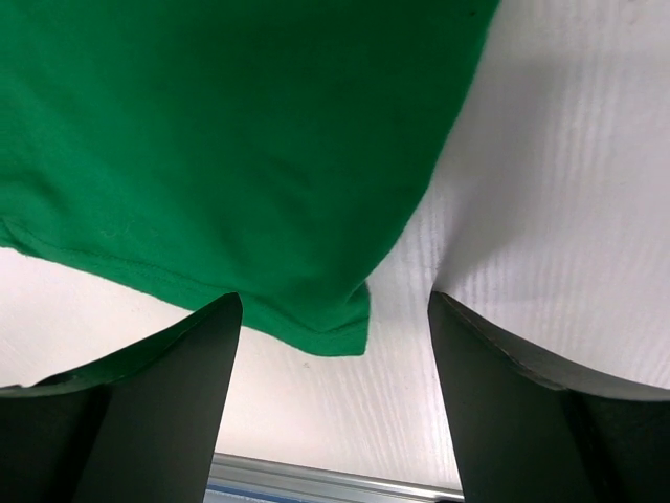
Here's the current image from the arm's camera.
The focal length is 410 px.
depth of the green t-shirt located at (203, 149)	5 inches.
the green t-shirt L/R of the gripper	Left.
